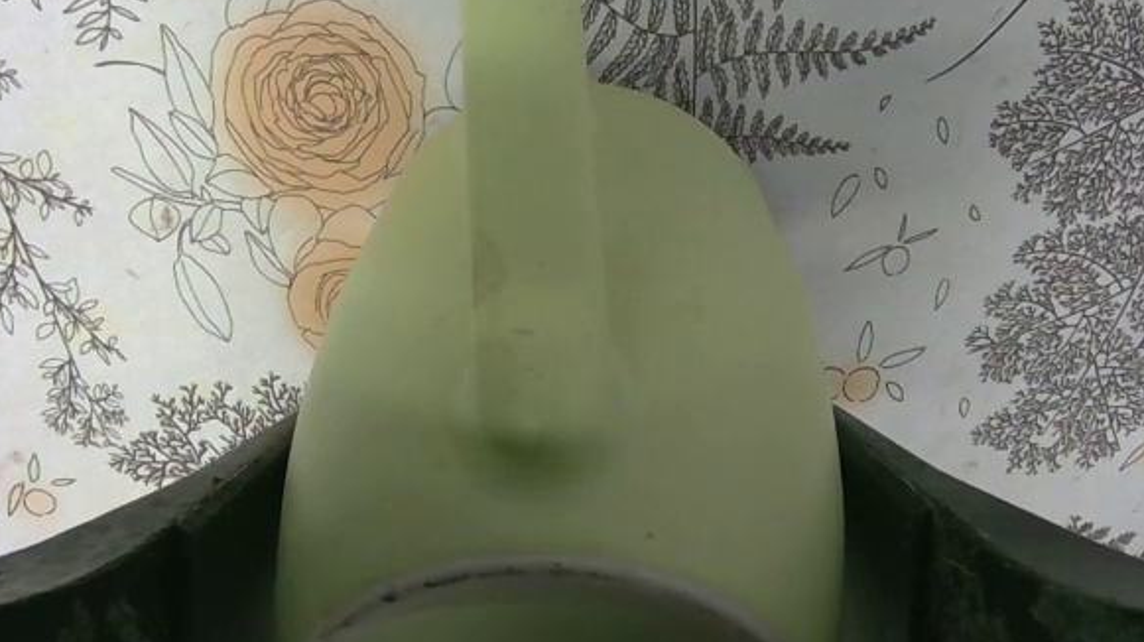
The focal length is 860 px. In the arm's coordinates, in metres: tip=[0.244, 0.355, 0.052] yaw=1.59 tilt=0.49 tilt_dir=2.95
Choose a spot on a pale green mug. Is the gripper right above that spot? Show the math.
Pale green mug: pixel (558, 426)
Where the gripper would land: (568, 419)
Gap right in the picture ≈ -0.006 m
Gap up in the picture ≈ 0.033 m
Picture right, in the arm's axes = (cos(yaw), sin(yaw)) = (cos(1.59), sin(1.59)) = (-0.019, 1.000)
Picture up, in the arm's axes = (-sin(yaw), cos(yaw)) = (-1.000, -0.019)
Move = gap right · picture right + gap up · picture up = -0.006 · (-0.019, 1.000) + 0.033 · (-1.000, -0.019) = (-0.033, -0.007) m
Target = tip + move = (0.244, 0.355) + (-0.033, -0.007) = (0.211, 0.348) m
Distance to move = √((-0.033)² + (-0.007)²) = 0.034 m
Lined up (within 0.02 m)? 0.034 ≥ 0.02, so no
